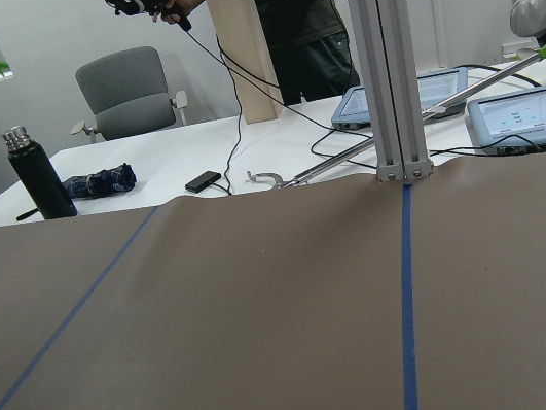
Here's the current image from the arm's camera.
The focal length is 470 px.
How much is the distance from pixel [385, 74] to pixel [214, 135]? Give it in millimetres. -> Approx. 826 mm.
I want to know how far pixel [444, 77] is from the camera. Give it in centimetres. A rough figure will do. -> Approx. 113 cm.
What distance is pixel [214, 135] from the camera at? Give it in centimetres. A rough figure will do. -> Approx. 133 cm.
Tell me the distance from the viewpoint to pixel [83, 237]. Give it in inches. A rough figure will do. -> Approx. 30 in.
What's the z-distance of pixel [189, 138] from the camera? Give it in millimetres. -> Approx. 1359 mm.
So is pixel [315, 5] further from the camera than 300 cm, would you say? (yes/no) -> No.
